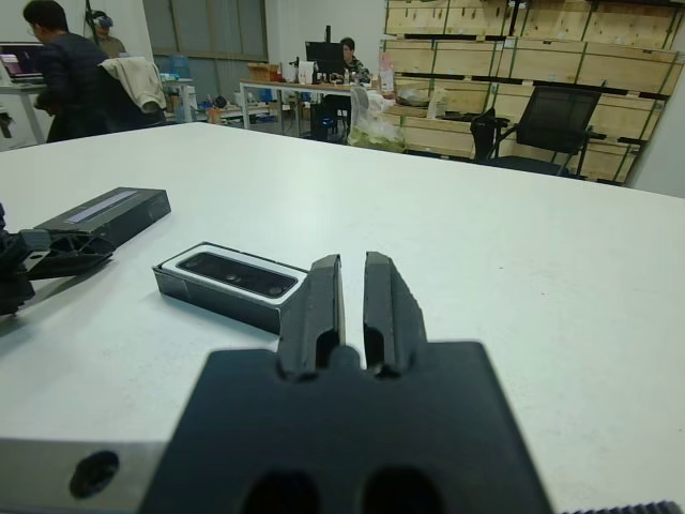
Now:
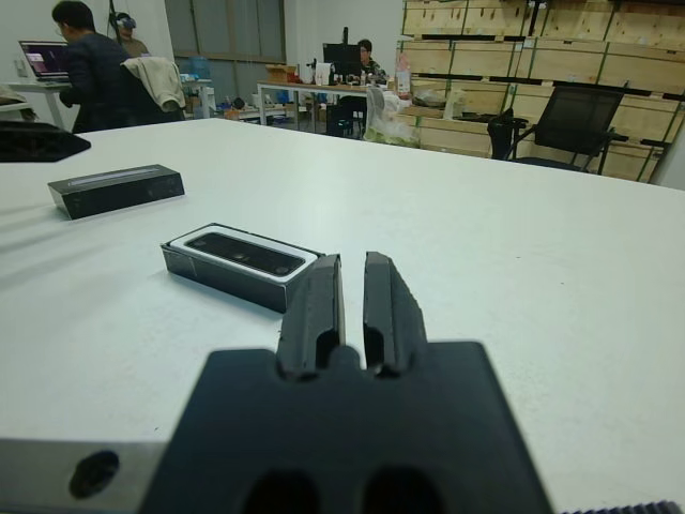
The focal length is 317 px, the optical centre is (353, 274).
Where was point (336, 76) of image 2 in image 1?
[320, 75]
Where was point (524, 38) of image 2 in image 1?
[505, 37]
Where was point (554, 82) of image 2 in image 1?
[535, 82]
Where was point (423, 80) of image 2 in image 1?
[406, 80]
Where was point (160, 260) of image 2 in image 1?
[151, 282]
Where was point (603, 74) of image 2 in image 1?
[581, 73]
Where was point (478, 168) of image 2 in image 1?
[462, 173]
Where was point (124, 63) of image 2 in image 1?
[102, 64]
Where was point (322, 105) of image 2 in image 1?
[306, 103]
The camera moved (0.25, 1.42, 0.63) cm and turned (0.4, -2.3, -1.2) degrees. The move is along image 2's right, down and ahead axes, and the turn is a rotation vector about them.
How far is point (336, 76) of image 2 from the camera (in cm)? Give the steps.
Match in image 1: (320, 75)
Lens distortion: small
Corrected for the turn = (320, 75) rotated by (-0.4, 2.3, 1.2) degrees = (337, 78)
Parallax in y = 78 - 76 = 2 px, too small to triangulate
Depth by eye: about 343.2 cm
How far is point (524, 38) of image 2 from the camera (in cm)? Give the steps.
Match in image 1: (505, 37)
Lens distortion: small
Corrected for the turn = (505, 37) rotated by (-0.4, 2.3, 1.2) degrees = (525, 39)
Parallax in x = 525 - 524 = 1 px, too small to triangulate
Depth by eye: about 220.0 cm
